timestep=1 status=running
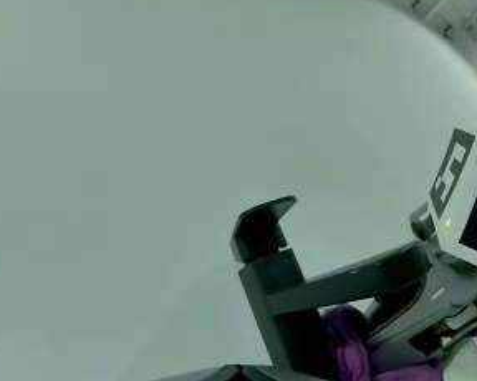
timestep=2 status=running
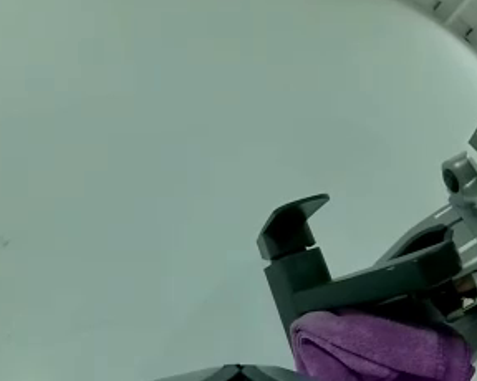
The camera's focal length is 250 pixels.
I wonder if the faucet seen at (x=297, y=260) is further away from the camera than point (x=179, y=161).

No

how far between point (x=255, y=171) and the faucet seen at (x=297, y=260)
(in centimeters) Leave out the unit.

14.8

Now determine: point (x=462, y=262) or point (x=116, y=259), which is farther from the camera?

point (x=116, y=259)

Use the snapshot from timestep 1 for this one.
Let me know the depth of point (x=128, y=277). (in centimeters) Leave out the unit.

21.6

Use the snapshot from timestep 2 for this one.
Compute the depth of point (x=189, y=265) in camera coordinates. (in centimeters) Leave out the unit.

23.3

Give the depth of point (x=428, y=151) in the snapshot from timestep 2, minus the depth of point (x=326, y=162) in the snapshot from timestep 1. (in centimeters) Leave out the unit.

8.6

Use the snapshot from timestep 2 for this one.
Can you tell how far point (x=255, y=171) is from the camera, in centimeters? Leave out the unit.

31.1

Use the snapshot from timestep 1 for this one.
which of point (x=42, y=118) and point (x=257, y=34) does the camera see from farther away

point (x=257, y=34)

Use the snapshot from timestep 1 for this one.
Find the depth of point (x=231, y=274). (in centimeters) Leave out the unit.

24.6

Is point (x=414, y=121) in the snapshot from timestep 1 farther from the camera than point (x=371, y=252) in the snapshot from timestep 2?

Yes

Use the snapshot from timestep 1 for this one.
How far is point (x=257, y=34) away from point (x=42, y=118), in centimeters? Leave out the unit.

45.2

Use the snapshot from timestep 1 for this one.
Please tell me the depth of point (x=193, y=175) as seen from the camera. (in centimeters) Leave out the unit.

29.4

